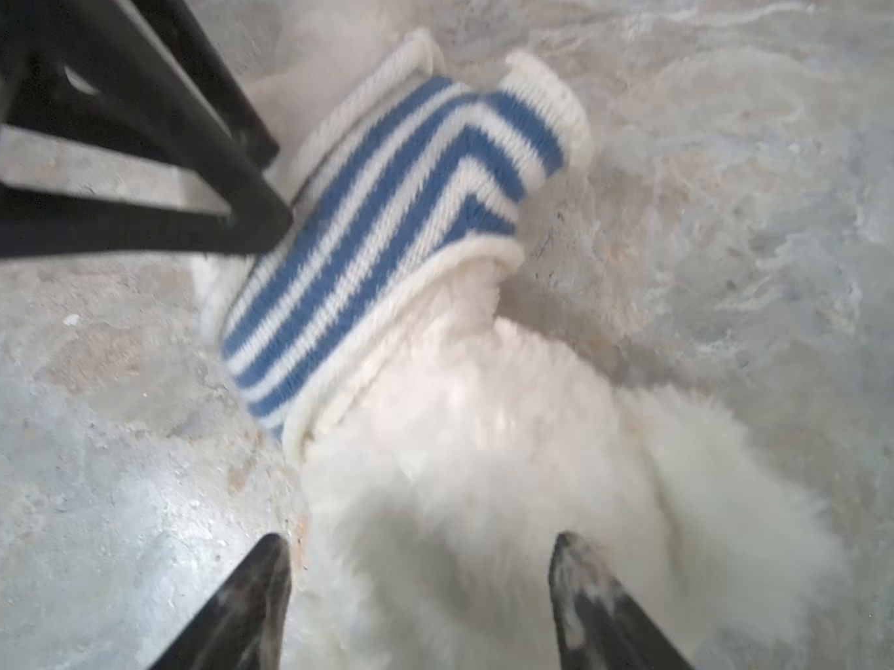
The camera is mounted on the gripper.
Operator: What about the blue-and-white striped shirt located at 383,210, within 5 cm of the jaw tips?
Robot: No.
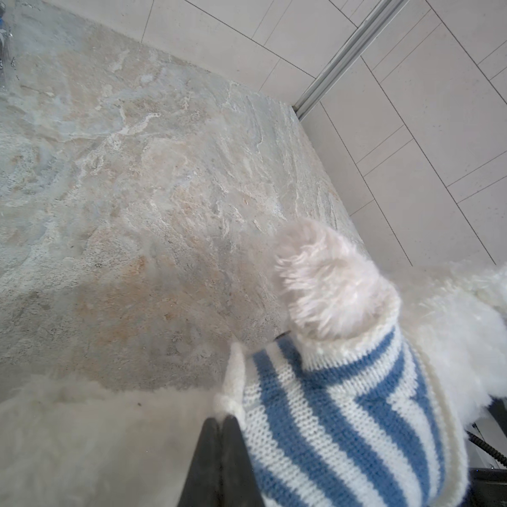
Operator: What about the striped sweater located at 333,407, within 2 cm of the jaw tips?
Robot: No.
